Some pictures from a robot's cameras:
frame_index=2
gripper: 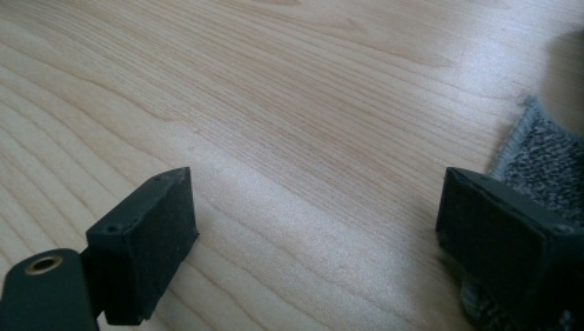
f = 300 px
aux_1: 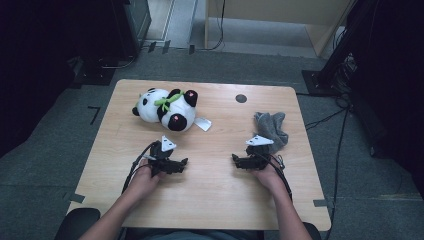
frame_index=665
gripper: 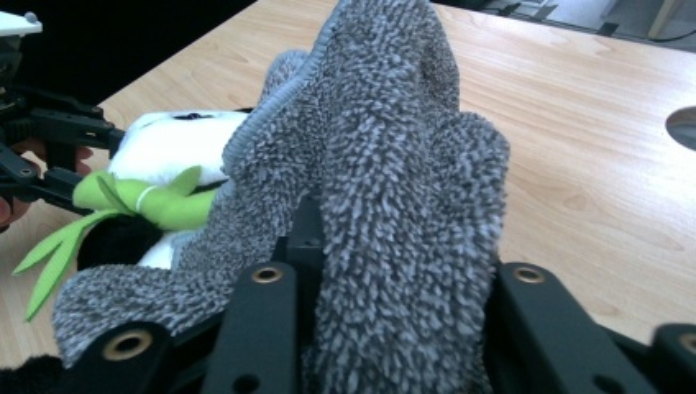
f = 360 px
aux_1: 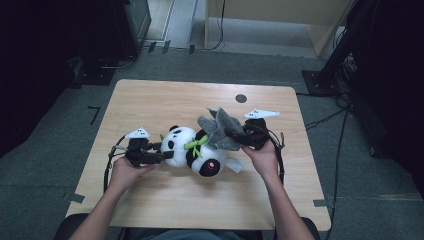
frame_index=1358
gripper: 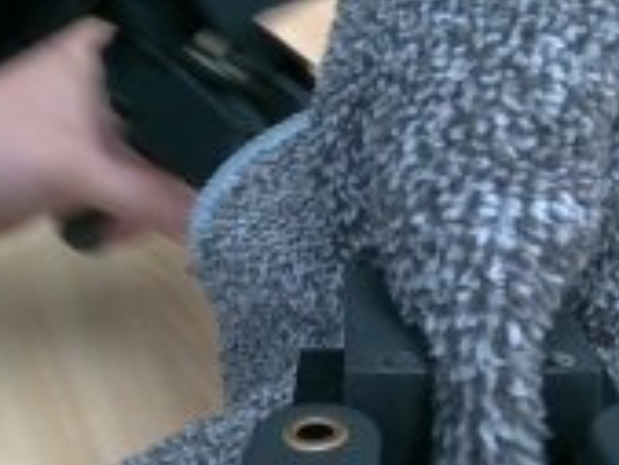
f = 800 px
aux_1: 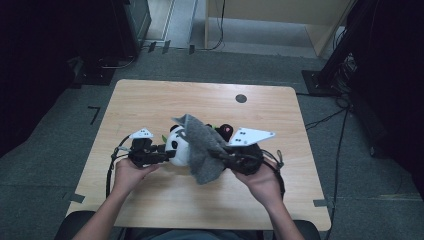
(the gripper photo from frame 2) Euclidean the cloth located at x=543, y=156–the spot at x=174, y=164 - 13.4 cm
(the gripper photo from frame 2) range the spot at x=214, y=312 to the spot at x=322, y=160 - 6.2 cm
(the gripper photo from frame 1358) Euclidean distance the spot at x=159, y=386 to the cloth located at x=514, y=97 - 29.2 cm
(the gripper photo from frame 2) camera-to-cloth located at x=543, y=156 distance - 10.5 cm
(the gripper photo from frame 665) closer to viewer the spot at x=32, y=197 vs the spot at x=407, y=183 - The spot at x=407, y=183
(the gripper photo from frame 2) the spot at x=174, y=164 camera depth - 11.2 cm
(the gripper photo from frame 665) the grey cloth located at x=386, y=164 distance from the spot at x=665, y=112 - 30.0 cm
